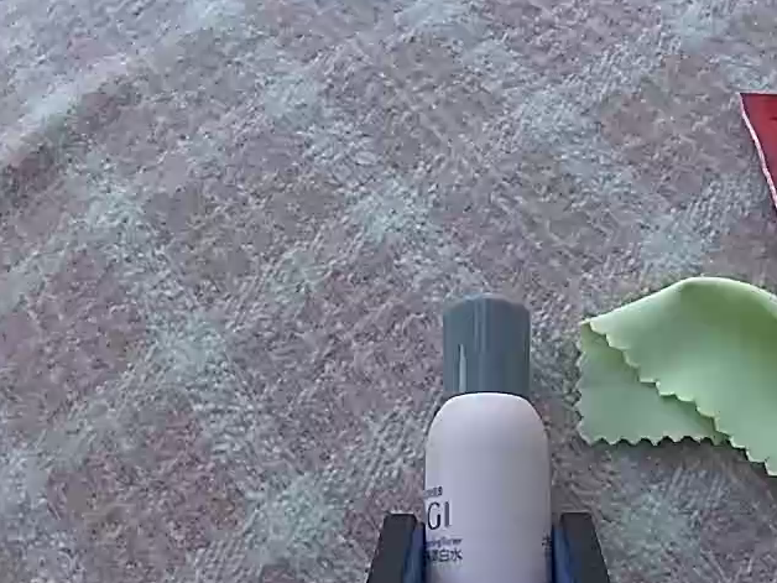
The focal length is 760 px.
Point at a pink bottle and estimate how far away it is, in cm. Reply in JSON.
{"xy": [488, 566], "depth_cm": 11.6}
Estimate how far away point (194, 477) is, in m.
0.14
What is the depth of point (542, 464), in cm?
12.6
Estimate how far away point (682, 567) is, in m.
0.14
